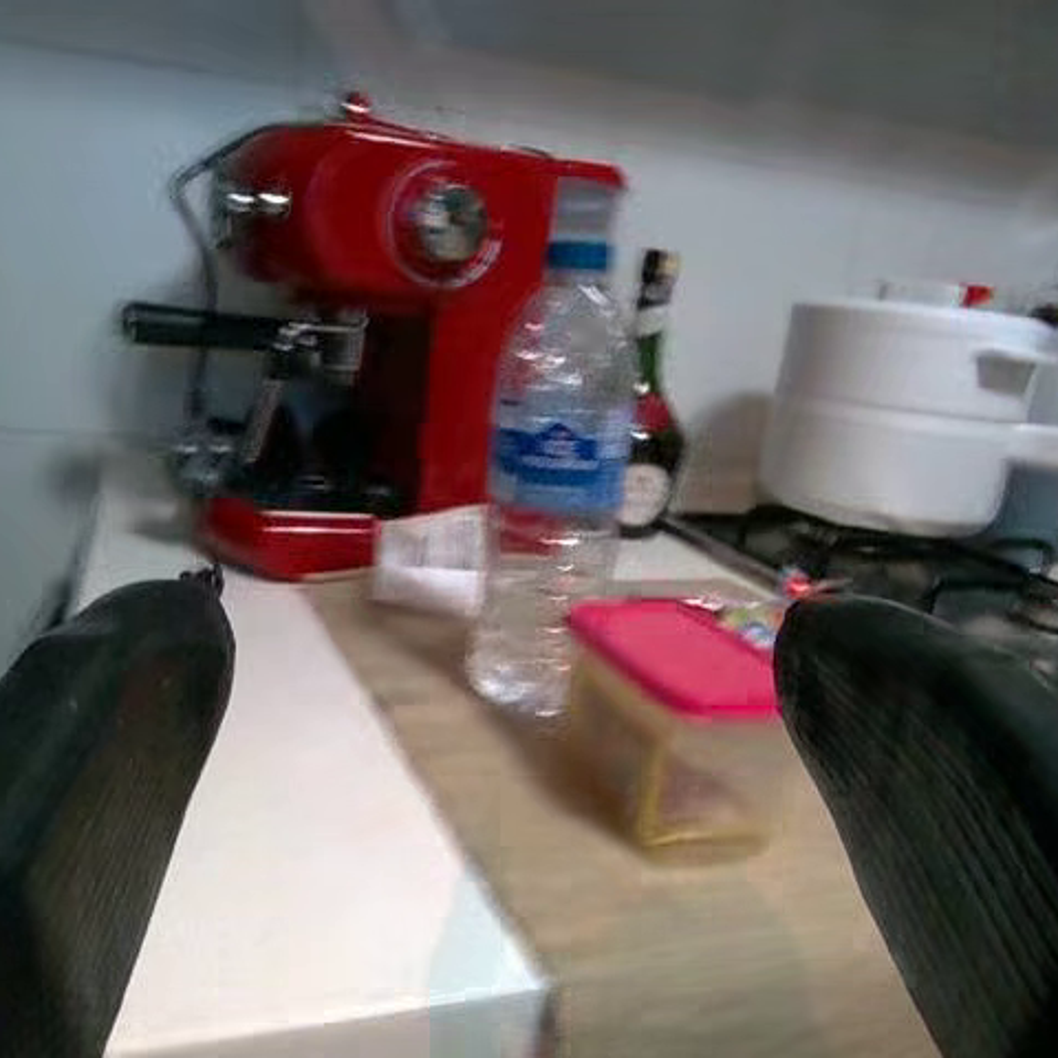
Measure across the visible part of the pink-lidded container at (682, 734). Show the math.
Physical size ≈ 9.6 cm
Endpoints: (682, 602), (682, 845)
Size in pixels = 845 − 602 = 243 px
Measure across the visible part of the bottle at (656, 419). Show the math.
Physical size ≈ 23.3 cm
Endpoints: (646, 534), (671, 255)
Size in pixels = √((671 − 646)² + (534 − 255)²) = 280 px
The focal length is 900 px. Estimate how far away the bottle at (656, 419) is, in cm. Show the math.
Distance from the camera = focal length × physical size / size in pixels = 900 × 23.3 / 280 = 74.9 cm
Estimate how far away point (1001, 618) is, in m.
0.619
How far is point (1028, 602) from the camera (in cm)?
61.8
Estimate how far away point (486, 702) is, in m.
0.423
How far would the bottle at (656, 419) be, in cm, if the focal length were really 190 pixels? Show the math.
Distance from the camera = focal length × physical size / size in pixels = 190 × 23.3 / 280 = 15.8 cm
